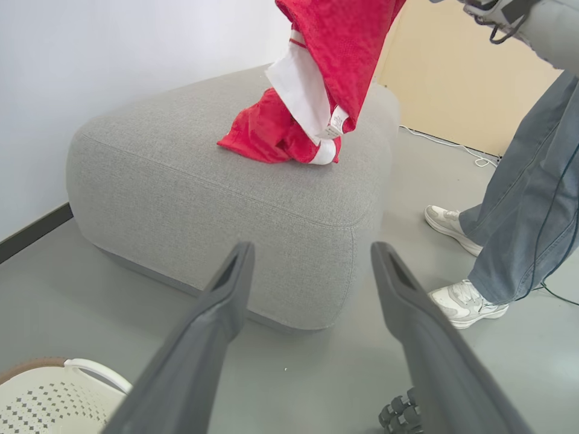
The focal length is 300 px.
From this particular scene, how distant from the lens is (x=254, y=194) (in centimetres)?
43.7

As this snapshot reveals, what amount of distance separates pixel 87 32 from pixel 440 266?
1.104 metres

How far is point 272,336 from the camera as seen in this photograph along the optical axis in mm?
630

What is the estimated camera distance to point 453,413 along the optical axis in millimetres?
51

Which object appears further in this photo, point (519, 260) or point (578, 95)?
point (519, 260)

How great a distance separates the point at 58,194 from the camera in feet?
2.440

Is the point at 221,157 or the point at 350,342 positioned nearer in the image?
the point at 221,157

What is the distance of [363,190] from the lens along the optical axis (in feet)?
1.605

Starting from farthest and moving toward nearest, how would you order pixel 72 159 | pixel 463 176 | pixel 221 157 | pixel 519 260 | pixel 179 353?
pixel 463 176
pixel 519 260
pixel 72 159
pixel 221 157
pixel 179 353

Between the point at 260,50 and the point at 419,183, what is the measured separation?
967 mm

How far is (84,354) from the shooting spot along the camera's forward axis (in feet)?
1.806

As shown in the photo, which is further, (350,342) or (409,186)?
(409,186)

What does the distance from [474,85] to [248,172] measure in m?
1.813

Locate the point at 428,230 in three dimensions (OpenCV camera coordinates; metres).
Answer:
(0.509, 0.052, 1.044)

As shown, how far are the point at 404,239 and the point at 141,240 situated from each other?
0.782 metres

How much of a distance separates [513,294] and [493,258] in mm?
98

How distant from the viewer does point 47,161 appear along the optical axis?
0.685 metres

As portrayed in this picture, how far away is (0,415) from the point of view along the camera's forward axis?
0.377 metres

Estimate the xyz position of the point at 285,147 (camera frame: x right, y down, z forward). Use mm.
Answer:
(-5, -103, 444)

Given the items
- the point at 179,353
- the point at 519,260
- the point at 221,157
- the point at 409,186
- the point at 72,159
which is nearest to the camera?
the point at 179,353

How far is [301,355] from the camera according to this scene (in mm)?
608

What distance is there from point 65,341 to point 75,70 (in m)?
0.556

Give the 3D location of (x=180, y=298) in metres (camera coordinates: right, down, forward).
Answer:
(-0.234, 0.178, 0.667)
